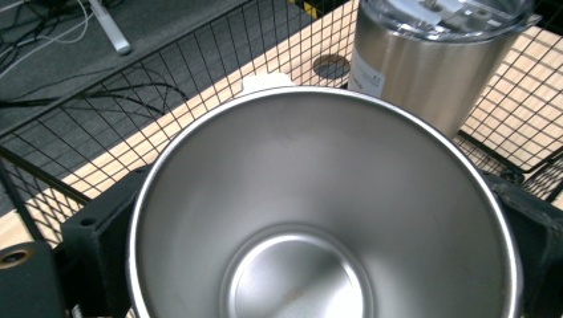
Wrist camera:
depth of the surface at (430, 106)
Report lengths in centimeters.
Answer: The surface at (430, 106) lies at roughly 16.7 centimeters from the camera.
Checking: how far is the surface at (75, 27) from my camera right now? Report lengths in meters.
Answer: The estimated depth of the surface at (75, 27) from the camera is 1.516 meters.
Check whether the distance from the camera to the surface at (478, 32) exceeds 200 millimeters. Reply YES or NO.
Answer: NO.
